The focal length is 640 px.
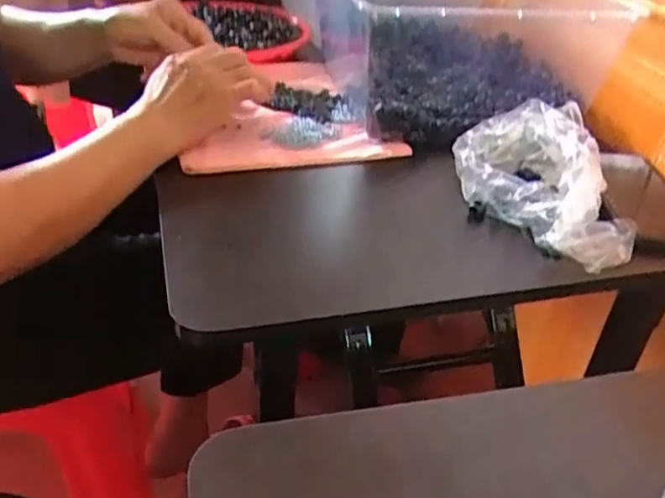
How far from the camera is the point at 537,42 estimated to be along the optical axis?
84.7 cm

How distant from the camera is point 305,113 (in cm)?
74.8

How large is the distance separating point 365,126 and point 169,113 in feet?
0.679

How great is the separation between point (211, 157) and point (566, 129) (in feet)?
1.121

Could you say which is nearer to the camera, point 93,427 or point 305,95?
point 305,95

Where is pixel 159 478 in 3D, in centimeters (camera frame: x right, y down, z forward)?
(-29.9, 39.7, 110.3)

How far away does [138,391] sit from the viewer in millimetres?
1021

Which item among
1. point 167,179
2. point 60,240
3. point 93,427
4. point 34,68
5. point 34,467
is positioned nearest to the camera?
point 60,240

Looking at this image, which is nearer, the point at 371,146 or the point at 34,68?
the point at 371,146

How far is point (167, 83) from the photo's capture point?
0.614 m

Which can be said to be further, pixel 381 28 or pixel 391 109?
pixel 391 109

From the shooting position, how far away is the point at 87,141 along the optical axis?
610mm

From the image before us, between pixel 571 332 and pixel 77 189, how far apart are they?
67.0cm

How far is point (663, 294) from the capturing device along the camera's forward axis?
0.576 m

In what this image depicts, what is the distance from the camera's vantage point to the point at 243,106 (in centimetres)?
70.6

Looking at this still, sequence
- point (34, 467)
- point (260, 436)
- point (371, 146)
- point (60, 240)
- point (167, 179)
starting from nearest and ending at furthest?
1. point (260, 436)
2. point (60, 240)
3. point (167, 179)
4. point (371, 146)
5. point (34, 467)

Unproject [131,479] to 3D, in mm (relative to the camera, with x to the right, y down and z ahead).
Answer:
(-345, 397, 1095)

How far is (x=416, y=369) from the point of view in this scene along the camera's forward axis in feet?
2.131

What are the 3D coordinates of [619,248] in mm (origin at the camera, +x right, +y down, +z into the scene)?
(243, 0, 540)

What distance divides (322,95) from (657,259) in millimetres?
434

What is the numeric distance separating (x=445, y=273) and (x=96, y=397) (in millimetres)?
658

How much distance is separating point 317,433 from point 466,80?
541 mm

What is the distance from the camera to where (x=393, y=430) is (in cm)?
37.0
